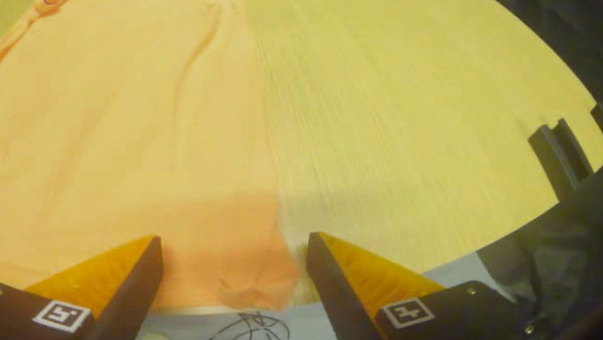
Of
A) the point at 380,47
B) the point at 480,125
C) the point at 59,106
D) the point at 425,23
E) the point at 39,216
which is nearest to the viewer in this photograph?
the point at 39,216

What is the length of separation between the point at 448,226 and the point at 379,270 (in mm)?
90

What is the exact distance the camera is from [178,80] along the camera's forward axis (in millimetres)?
219

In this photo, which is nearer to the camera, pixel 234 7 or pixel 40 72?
pixel 40 72

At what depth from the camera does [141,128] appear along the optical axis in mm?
192

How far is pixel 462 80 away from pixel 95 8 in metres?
0.440

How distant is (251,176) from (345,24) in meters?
0.215

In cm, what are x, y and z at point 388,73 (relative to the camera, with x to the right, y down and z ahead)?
(8.1, -9.2, 25.2)

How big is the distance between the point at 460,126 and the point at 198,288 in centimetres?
23.2

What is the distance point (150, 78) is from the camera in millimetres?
217

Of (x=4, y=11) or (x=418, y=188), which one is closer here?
(x=418, y=188)

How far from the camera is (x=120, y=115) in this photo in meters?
0.194

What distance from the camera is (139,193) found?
16.9 cm

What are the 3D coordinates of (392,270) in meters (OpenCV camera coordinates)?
(0.041, 0.050, 0.123)

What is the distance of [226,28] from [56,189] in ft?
0.746

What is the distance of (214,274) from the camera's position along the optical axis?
0.506 ft

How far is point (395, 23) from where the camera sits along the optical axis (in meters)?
0.299

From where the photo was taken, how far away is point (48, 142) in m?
0.169

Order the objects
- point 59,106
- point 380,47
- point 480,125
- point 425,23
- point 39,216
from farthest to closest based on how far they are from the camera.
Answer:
point 425,23, point 380,47, point 480,125, point 59,106, point 39,216

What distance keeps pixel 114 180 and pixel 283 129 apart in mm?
121

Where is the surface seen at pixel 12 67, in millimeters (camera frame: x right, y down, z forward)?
(-298, -106, 192)

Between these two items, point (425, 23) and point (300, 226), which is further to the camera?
point (425, 23)

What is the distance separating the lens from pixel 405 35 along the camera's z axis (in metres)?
0.287
